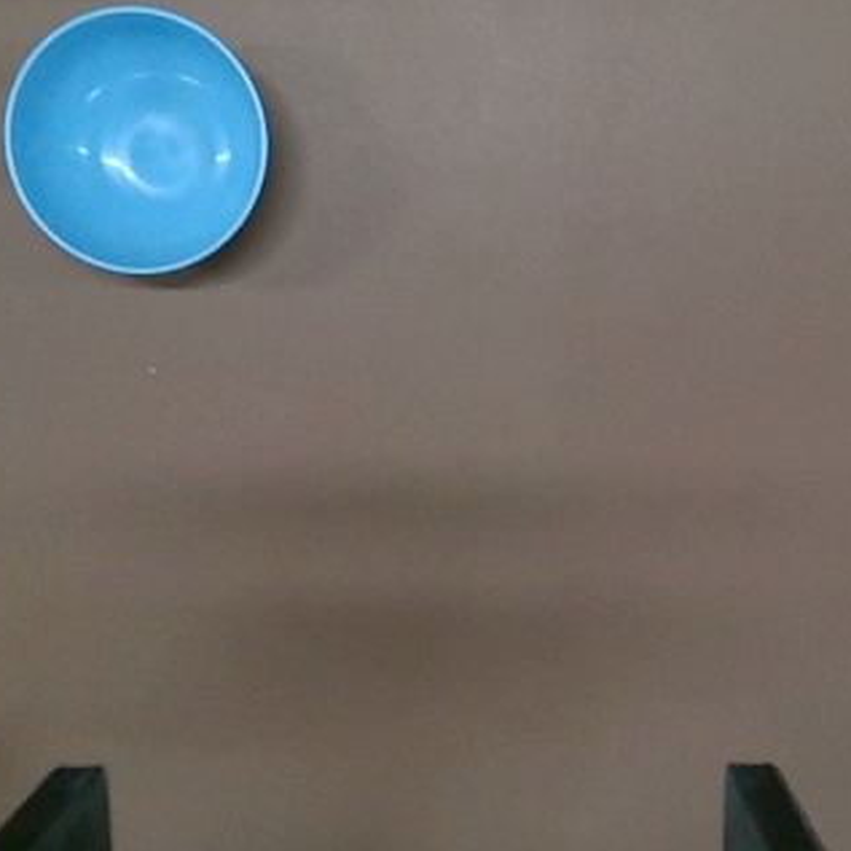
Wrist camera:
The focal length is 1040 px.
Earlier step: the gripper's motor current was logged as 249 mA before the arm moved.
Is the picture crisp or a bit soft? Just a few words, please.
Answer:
A bit soft and grainy.
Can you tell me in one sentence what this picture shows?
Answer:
A shiny blue bowl sits near the top left of a plain brownish surface, with two dark gripper fingers showing at the bottom corners.
Looking at the blue bowl at 138,138, how wide is it? Say it as you would aloud.
Answer:
Fourteen centimetres.
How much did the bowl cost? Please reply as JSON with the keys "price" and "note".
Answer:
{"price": null, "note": "The price can't be told from the photo."}
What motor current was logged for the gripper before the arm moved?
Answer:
The logged motor current was 249 mA.
